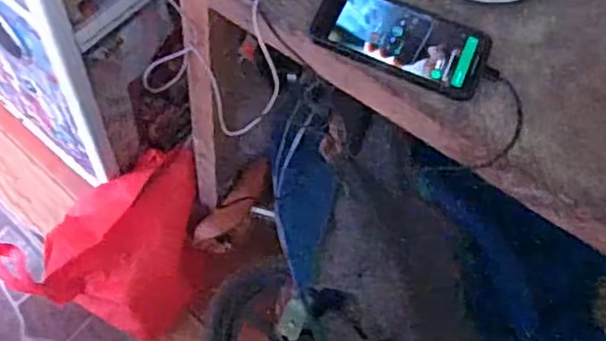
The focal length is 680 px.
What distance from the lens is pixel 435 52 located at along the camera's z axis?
0.633m

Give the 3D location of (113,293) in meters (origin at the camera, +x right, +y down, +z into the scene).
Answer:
(-0.352, 0.226, 1.269)

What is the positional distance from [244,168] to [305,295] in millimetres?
252

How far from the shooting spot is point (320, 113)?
1.043 m

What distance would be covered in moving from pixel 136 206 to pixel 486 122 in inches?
31.07

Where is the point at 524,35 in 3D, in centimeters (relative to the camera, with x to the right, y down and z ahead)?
(21.8, -13.5, 68.1)

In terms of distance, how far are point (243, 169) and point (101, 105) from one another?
293 mm

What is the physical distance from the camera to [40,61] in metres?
0.954

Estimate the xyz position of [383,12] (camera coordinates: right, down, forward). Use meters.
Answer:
(0.076, -0.151, 0.649)

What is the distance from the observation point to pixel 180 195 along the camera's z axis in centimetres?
125.4

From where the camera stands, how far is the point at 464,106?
0.625 m

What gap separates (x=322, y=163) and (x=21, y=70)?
19.59 inches

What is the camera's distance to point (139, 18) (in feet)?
3.218

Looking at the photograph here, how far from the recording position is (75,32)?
0.860m

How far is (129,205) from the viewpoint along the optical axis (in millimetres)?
1234

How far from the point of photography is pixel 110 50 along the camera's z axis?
0.958 metres
